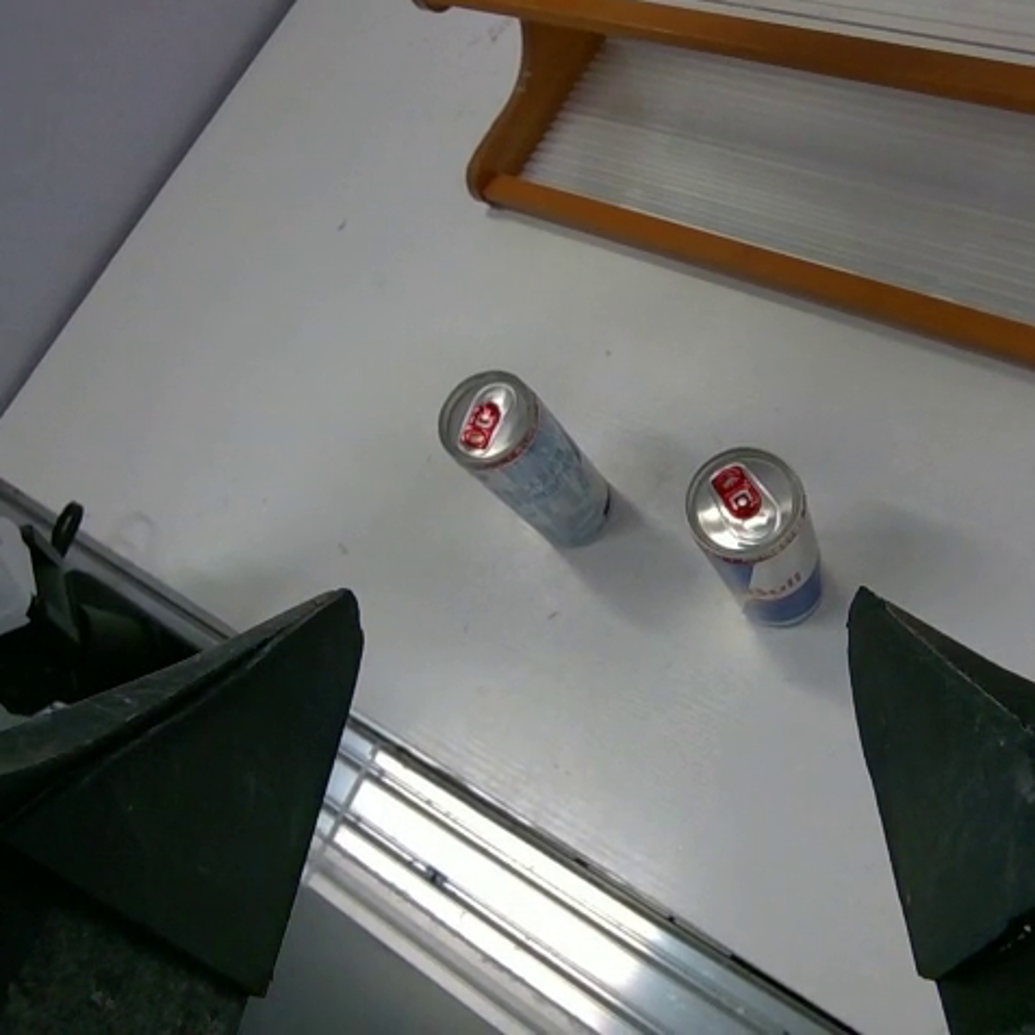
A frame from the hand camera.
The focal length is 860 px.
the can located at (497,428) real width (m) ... 0.046
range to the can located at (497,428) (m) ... 0.417
